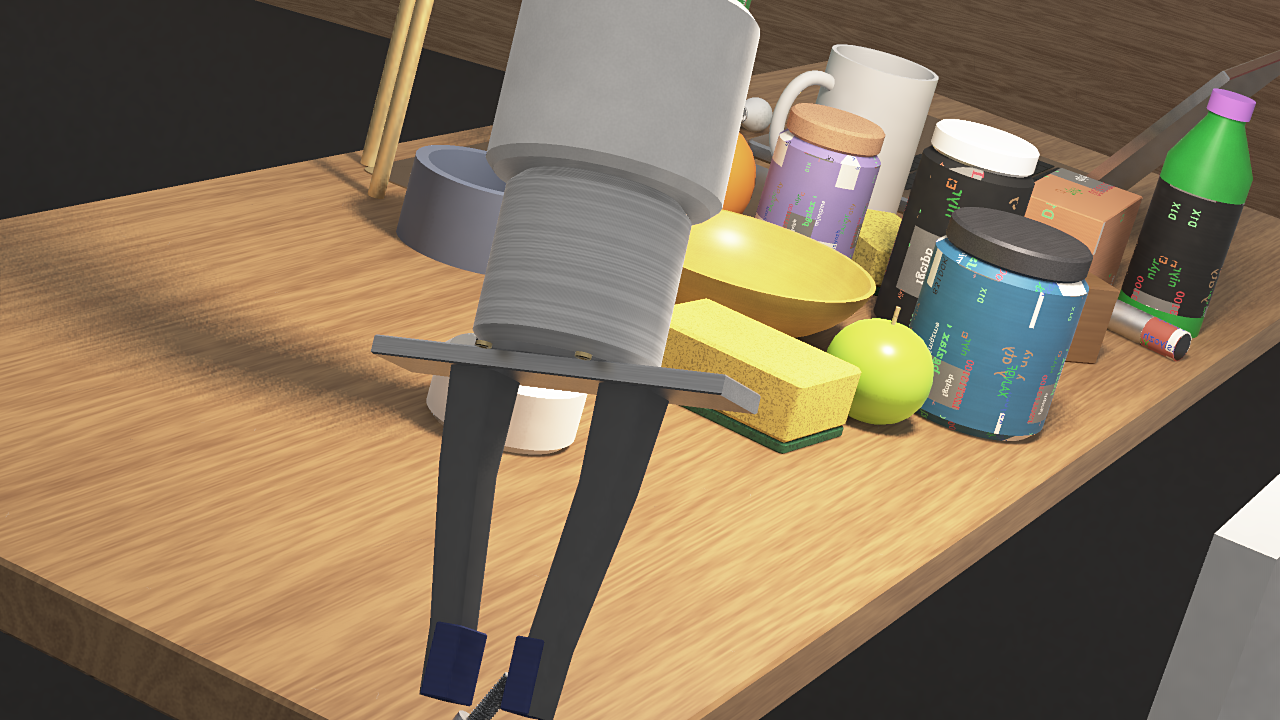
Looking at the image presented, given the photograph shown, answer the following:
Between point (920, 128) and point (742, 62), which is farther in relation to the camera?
point (920, 128)

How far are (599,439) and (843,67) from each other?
1137 millimetres

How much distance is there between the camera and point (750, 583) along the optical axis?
123.2 centimetres

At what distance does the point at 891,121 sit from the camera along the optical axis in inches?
74.14

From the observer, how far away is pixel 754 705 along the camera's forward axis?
3.771 feet

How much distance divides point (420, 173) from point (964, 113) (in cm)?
93.3

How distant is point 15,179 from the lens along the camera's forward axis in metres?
3.544

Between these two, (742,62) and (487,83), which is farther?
(487,83)

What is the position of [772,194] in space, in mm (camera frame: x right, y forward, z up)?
(83, 1713, 103)

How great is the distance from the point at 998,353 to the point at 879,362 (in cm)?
8.0

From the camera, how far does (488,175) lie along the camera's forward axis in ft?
5.353

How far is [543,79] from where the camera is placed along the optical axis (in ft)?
2.589

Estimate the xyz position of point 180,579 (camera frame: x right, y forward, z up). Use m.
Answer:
(-0.180, 1.075, -0.086)

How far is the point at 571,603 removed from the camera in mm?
774

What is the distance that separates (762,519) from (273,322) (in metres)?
0.274

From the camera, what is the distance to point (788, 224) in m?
1.706

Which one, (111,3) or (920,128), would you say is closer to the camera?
(920,128)
